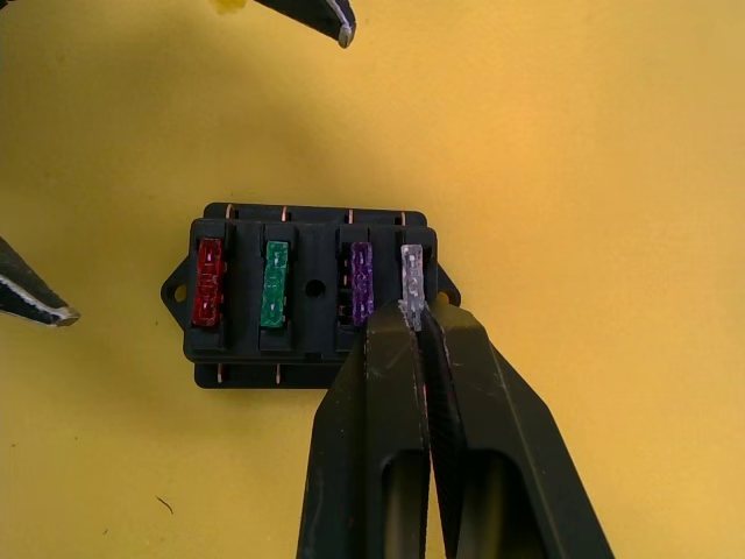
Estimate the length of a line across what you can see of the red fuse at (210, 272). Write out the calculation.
Actual span ≈ 2.3 cm
Edge pixels: (205, 326), (214, 238)
Apparent span = √((214 - 205)² + (326 - 238)²) = 88 px
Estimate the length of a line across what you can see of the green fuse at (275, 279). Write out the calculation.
Actual span ≈ 2.3 cm
Edge pixels: (272, 328), (278, 241)
Apparent span = √((278 - 272)² + (328 - 241)²) = 87 px
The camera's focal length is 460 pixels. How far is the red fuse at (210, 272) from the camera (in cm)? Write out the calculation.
Depth = focal length · actual span / apparent span = 460 · 2.3 / 88 = 12.0 cm
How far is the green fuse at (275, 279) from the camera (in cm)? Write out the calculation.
Depth = focal length · actual span / apparent span = 460 · 2.3 / 87 = 12.2 cm
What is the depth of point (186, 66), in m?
0.14
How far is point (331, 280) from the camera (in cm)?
12.6
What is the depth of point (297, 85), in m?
0.14
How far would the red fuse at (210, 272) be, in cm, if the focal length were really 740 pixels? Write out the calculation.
Depth = focal length · actual span / apparent span = 740 · 2.3 / 88 = 19.3 cm
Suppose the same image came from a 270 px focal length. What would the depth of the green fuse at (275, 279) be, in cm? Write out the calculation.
Depth = focal length · actual span / apparent span = 270 · 2.3 / 87 = 7.1 cm
